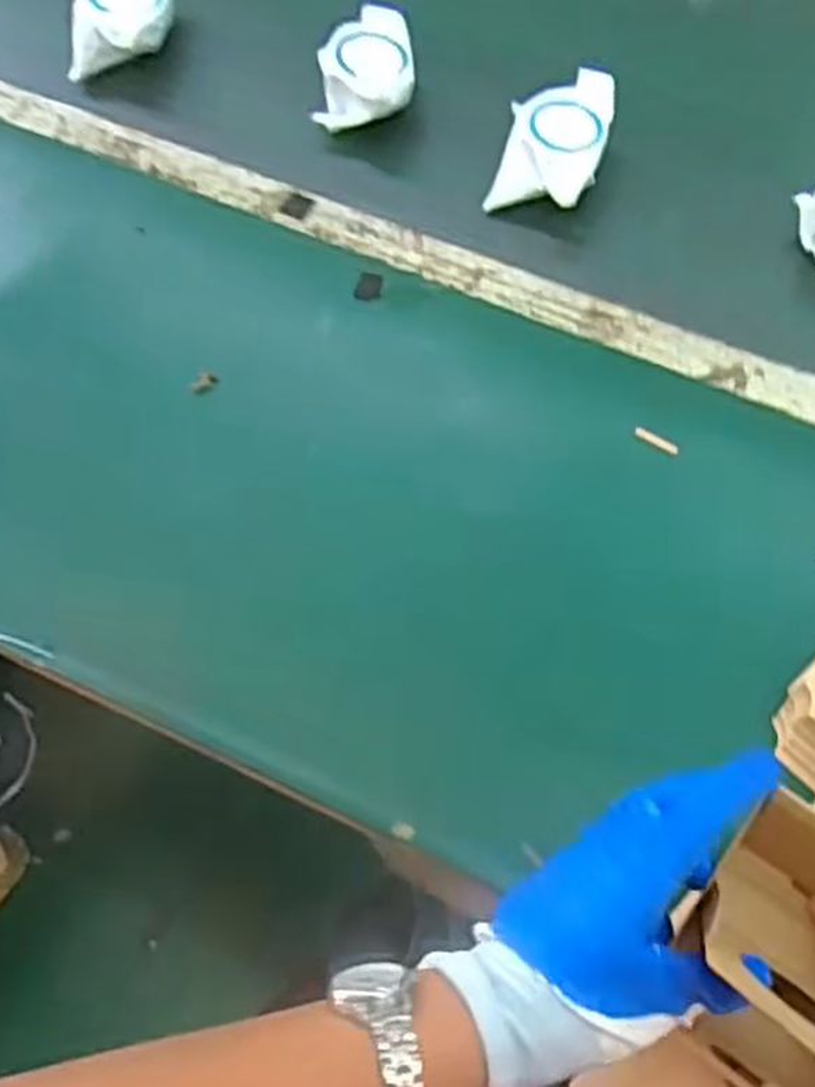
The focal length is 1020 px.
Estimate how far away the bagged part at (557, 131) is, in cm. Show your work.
Endpoints: (609, 74), (485, 211)
Physical size ~ 13.9 cm
Size in pixels = sqrt((609 - 485)**2 + (211 - 74)**2) = 185 px
Depth = focal length * physical size / size in pixels = 1020 * 13.9 / 185 = 76.6 cm
